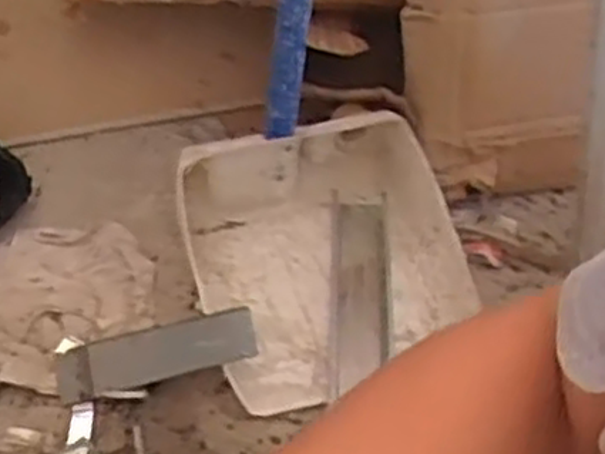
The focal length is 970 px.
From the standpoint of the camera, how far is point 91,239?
853 millimetres

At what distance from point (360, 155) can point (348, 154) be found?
0.48 inches

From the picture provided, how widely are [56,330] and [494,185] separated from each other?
0.41m

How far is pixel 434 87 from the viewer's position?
841 millimetres

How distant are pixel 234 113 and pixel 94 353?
0.32 m

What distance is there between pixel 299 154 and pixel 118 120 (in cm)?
19.9

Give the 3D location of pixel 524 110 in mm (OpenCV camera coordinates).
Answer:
(196, -103, 865)

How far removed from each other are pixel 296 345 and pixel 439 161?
0.21 m

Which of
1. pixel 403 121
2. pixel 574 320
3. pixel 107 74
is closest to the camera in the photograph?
pixel 574 320

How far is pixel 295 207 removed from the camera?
895 mm

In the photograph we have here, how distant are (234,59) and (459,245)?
0.993ft

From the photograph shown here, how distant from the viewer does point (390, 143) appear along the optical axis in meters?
0.90

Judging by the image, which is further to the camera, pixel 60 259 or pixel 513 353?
pixel 60 259

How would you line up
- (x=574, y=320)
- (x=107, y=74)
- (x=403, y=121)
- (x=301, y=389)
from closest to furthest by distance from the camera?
(x=574, y=320), (x=301, y=389), (x=403, y=121), (x=107, y=74)

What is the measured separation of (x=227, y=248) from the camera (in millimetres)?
859

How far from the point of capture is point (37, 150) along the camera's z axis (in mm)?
924

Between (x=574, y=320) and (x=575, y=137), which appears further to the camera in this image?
(x=575, y=137)

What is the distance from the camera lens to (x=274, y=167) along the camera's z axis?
87.0 centimetres

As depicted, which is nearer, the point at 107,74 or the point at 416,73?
the point at 416,73

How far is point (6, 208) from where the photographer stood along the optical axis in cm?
84.9

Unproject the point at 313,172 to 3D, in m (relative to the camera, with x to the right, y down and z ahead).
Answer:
(0.010, -0.050, 0.898)

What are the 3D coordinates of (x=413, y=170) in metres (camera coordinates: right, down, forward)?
(0.099, -0.051, 0.876)

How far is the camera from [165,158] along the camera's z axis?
3.056 feet
